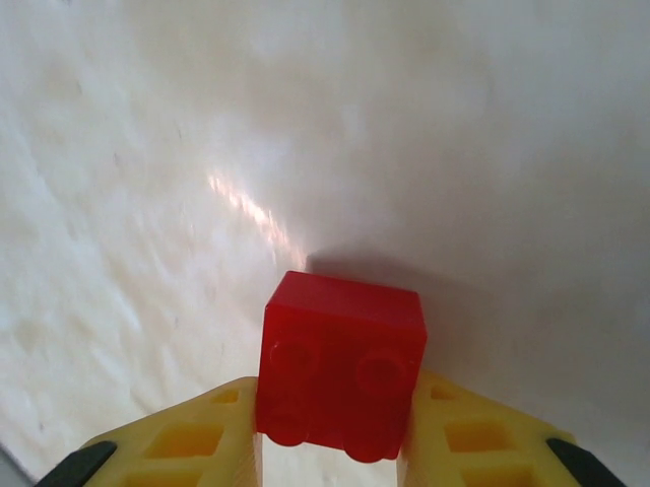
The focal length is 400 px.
A gripper closing on the red lego needs an opening of about 30 mm.
The red lego lies at roughly 76 mm from the camera.
